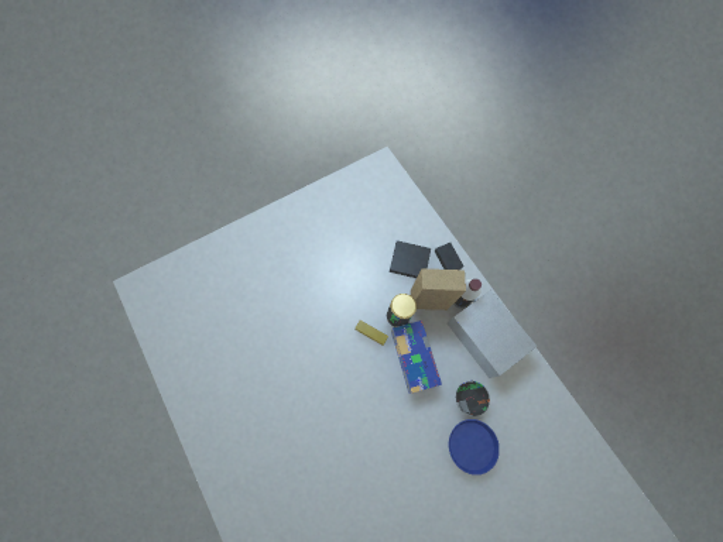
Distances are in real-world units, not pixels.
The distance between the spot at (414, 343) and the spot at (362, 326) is 14.8 centimetres.
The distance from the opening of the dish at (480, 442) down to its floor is 1.6 centimetres.
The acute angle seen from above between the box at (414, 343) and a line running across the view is 75 deg.
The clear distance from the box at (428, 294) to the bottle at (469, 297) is 1.4 centimetres.
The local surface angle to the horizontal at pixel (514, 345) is 0 deg.
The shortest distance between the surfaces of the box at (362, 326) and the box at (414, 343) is 1.2 centimetres.
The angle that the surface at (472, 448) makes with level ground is 0 deg.
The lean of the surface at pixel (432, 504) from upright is 90 deg.
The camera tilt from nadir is 20 deg.
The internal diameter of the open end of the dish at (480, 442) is 12.2 centimetres.
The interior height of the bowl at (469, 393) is 2.2 centimetres.
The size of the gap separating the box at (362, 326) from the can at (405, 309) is 3.3 centimetres.
